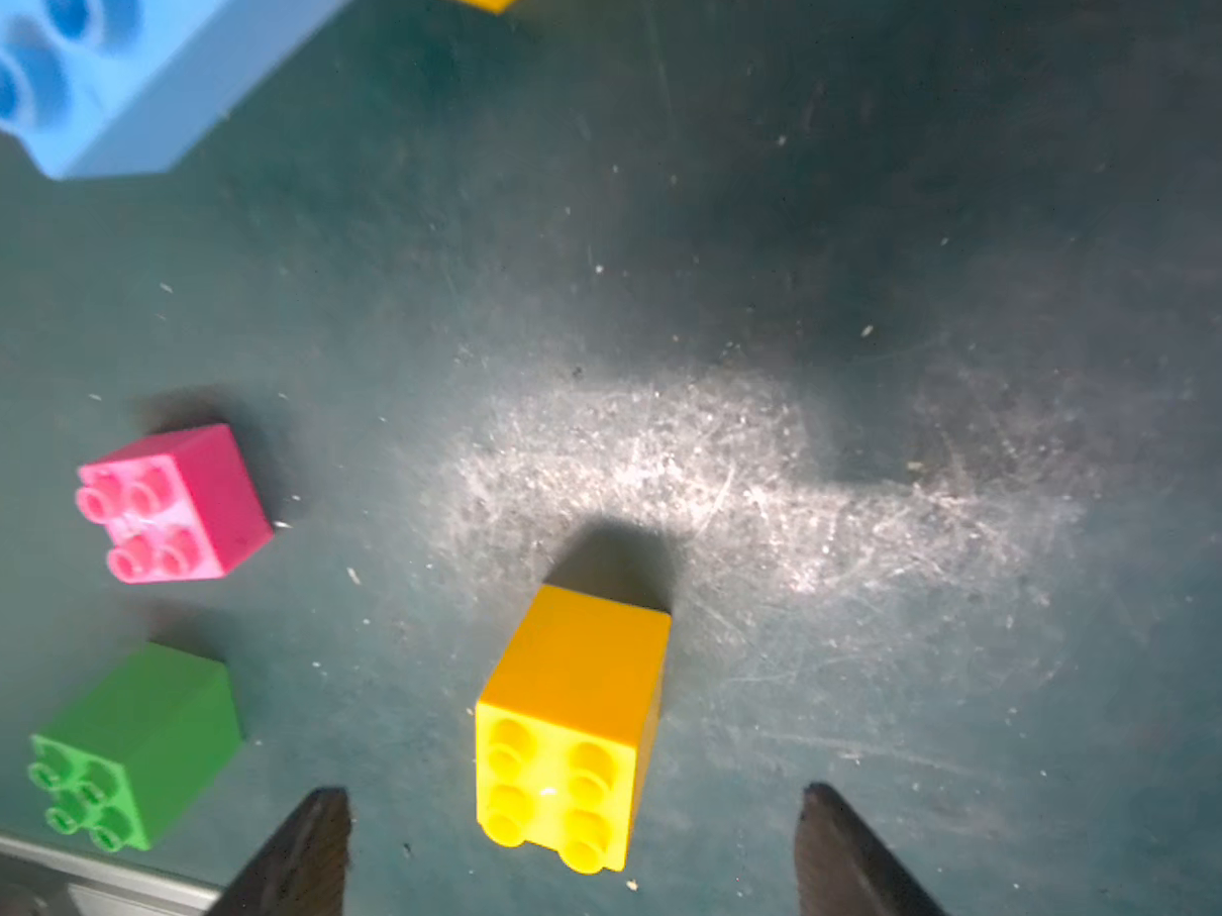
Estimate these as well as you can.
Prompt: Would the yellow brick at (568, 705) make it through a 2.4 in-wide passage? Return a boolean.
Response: true

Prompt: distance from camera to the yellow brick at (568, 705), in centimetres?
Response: 13.1 cm

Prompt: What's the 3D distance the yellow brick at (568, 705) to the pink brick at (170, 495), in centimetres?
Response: 10.6 cm

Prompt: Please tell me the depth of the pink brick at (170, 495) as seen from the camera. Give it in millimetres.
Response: 163 mm

